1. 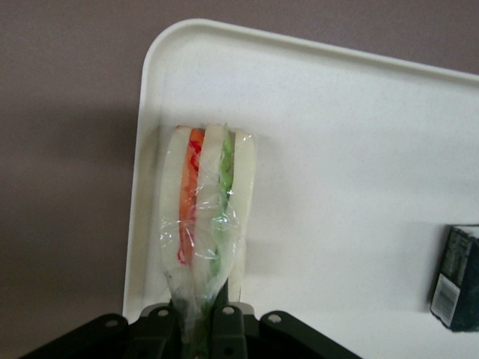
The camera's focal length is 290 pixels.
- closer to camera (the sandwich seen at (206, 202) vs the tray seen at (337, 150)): sandwich
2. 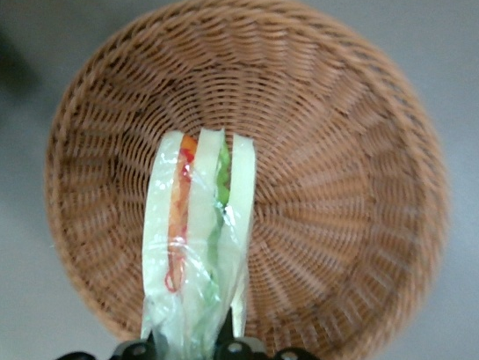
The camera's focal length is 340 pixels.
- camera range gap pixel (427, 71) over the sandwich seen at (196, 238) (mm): 115
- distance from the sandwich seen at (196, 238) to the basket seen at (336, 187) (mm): 163
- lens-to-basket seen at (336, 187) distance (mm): 269
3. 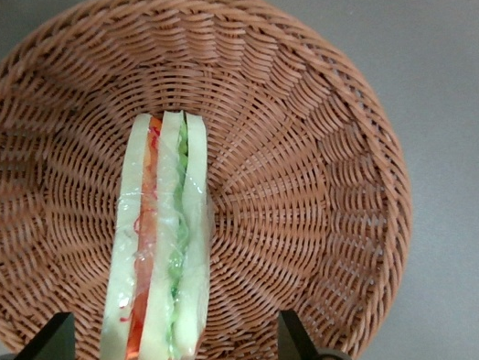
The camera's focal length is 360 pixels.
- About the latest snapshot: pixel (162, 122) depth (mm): 228
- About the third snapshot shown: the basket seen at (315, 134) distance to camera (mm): 253
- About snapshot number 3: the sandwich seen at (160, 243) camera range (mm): 198
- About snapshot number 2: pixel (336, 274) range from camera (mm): 276
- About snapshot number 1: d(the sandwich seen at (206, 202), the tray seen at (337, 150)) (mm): 108
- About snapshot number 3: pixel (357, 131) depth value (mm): 232
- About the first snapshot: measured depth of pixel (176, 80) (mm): 186
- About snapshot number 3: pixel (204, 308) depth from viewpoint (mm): 205
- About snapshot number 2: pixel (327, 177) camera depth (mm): 270
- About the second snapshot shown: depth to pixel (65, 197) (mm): 267
